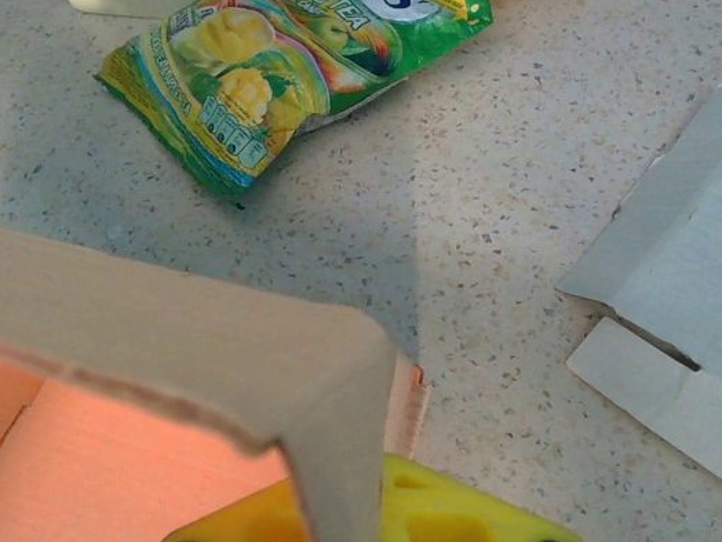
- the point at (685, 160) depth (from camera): 22 cm.
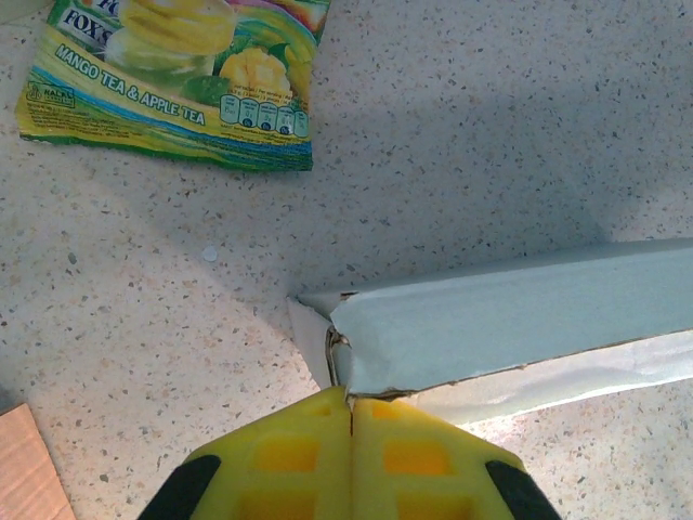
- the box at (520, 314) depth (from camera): 10 cm.
